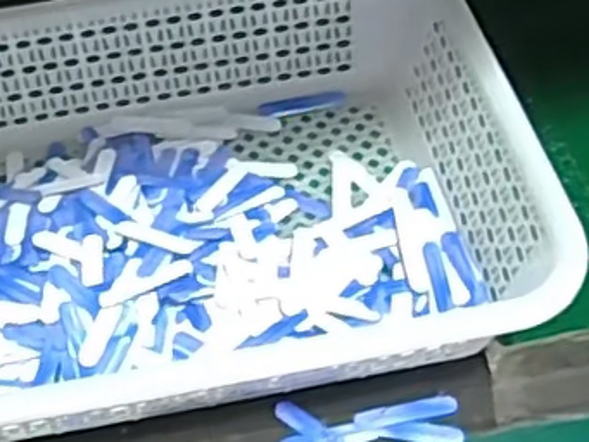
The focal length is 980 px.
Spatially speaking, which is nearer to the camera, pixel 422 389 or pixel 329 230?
pixel 422 389

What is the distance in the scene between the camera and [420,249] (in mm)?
540

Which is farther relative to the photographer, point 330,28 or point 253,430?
point 330,28

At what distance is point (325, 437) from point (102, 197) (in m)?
0.190

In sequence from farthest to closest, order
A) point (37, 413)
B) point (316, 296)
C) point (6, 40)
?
point (6, 40) > point (316, 296) > point (37, 413)

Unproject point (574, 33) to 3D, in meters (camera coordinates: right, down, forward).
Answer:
(0.331, -0.222, 1.191)

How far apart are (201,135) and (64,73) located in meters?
0.091

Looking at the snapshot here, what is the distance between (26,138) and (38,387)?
0.192 m

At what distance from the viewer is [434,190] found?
57.4 cm

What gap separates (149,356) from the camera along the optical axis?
487 millimetres

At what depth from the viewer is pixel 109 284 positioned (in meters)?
0.506

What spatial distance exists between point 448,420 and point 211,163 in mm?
207

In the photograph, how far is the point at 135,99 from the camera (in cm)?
60.7

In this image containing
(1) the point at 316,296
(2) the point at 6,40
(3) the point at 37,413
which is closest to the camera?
(3) the point at 37,413

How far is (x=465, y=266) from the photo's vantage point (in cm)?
53.1

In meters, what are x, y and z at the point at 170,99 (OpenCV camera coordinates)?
(-0.079, -0.077, 0.619)

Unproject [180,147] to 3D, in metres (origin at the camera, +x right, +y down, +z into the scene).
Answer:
(-0.070, -0.045, 0.595)

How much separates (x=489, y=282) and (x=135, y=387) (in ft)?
0.630

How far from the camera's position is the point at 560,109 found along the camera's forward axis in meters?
1.228

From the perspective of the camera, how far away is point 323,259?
53.2 centimetres

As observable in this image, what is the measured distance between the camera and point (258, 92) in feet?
2.050

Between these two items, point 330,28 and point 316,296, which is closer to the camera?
point 316,296

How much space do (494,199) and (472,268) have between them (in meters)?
0.040
